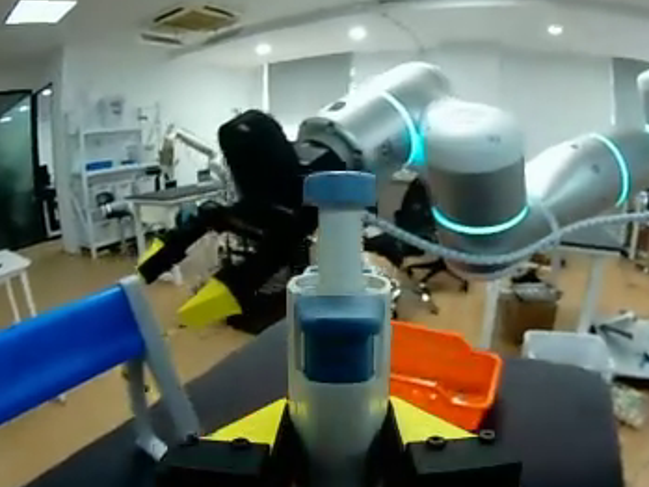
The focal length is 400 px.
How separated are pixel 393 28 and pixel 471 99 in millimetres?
1398

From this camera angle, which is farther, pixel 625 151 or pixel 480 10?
pixel 480 10

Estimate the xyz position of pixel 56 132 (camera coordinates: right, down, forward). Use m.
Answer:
(-3.302, -1.383, 3.915)

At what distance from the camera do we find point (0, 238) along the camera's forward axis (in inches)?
162.24

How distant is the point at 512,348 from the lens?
2043 millimetres

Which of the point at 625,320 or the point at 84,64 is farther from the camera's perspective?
the point at 84,64

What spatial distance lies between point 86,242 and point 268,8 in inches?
133.75

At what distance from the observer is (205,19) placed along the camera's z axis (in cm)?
363.2

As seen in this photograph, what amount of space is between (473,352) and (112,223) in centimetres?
456.5

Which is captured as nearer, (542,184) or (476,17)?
(542,184)

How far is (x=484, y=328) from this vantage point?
182.9 cm

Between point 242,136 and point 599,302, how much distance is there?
3.32 meters

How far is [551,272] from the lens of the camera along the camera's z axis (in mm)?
2761

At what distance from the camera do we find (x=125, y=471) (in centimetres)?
41.2

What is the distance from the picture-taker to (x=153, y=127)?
4704mm

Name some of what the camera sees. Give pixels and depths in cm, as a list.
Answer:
- pipette (339,329): 8.7 cm

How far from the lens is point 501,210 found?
1.107 ft

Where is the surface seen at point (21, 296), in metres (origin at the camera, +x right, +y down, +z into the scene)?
(-2.826, 0.467, 2.855)
